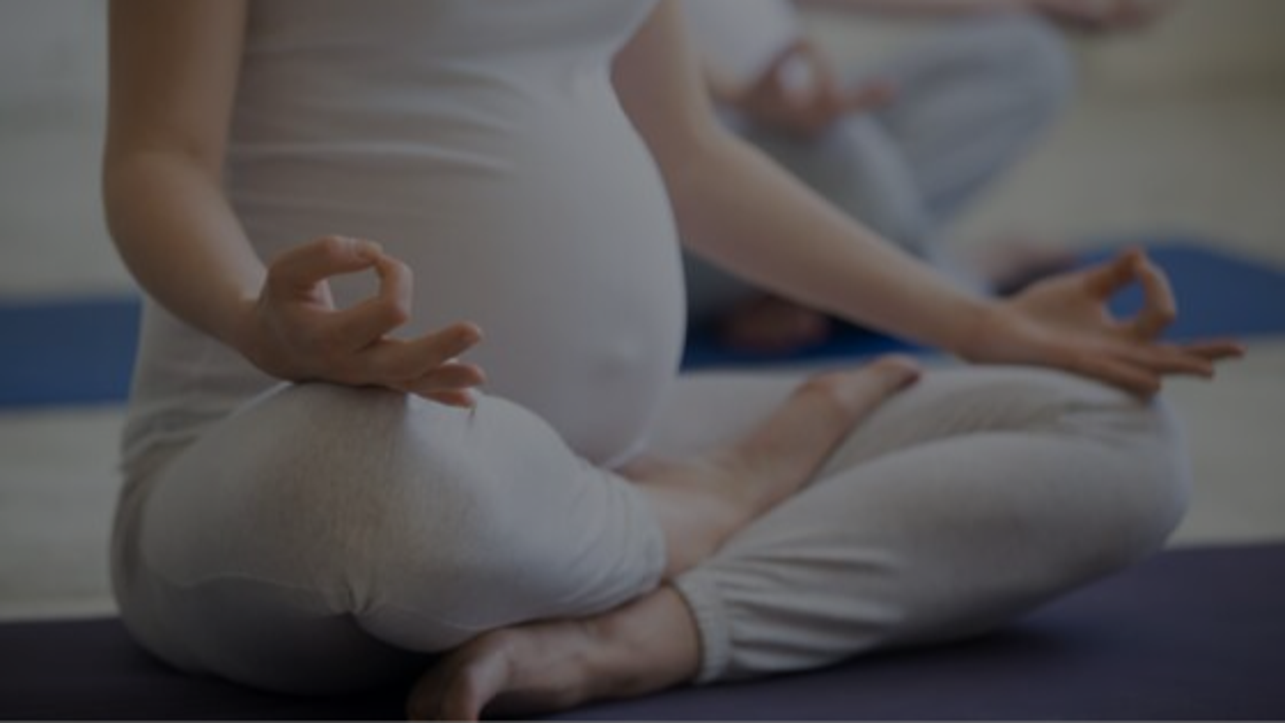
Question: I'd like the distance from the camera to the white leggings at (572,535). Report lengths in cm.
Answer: approximately 219.5 centimeters

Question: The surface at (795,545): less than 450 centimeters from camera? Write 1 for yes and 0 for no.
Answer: 1

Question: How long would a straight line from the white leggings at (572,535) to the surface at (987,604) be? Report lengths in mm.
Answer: approximately 364 millimeters

